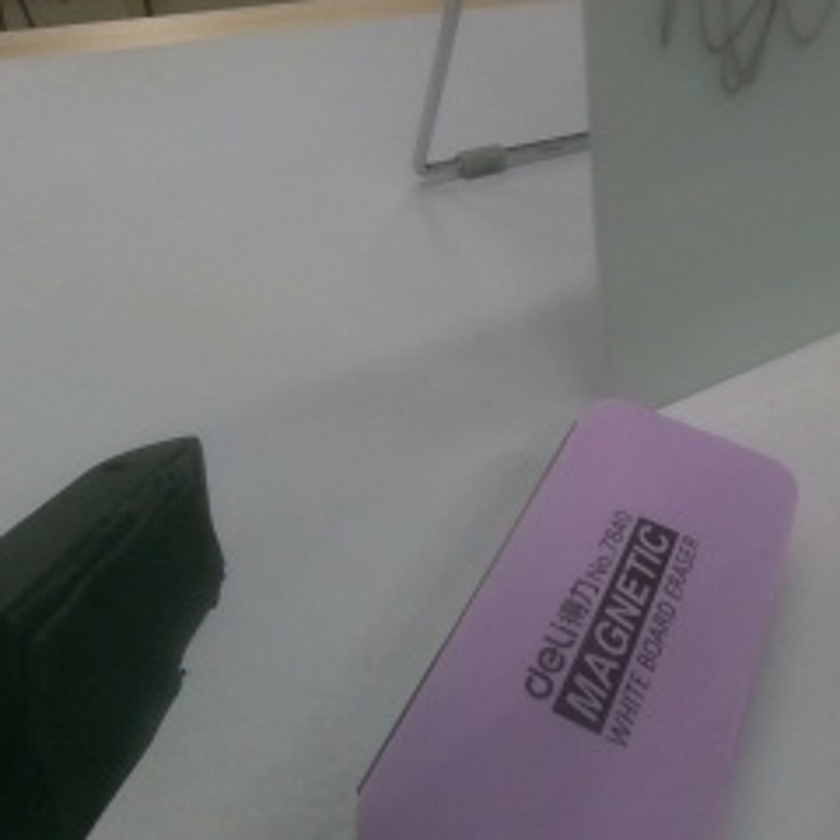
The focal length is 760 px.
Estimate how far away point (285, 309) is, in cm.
23.4
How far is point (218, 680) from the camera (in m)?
0.152
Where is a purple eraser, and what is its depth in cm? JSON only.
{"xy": [565, 736], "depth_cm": 12.5}
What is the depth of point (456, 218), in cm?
27.9
